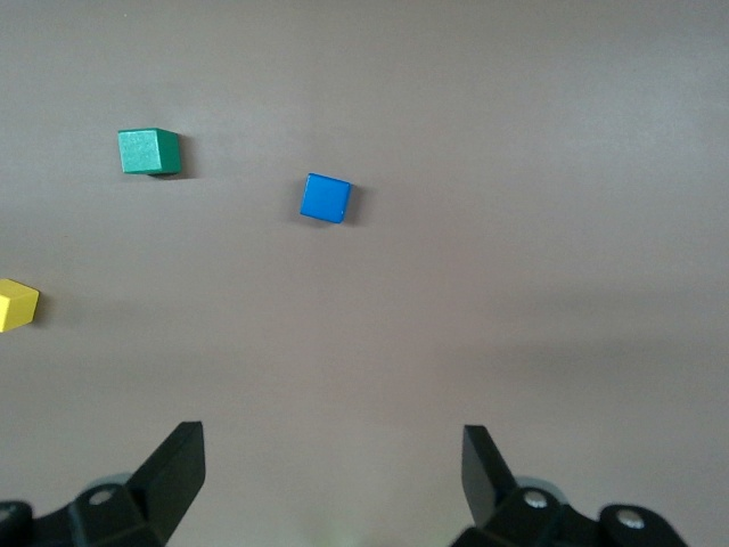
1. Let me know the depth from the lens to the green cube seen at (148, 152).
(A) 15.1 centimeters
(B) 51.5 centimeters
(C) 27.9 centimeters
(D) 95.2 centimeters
B
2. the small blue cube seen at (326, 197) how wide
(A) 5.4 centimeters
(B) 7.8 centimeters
A
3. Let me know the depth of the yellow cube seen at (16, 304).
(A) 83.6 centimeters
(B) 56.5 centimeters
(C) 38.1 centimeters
B
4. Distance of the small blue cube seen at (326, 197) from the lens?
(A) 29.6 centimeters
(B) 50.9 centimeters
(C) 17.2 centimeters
B
